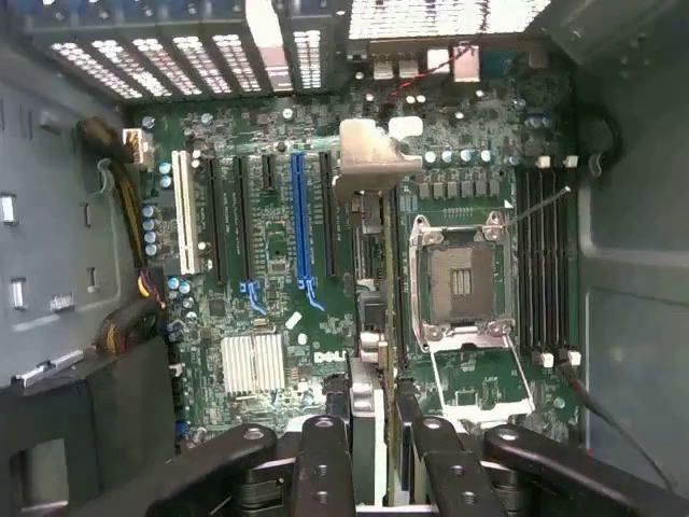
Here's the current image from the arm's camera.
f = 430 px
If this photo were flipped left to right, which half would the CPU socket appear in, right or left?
left
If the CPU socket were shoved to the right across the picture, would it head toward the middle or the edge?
the edge
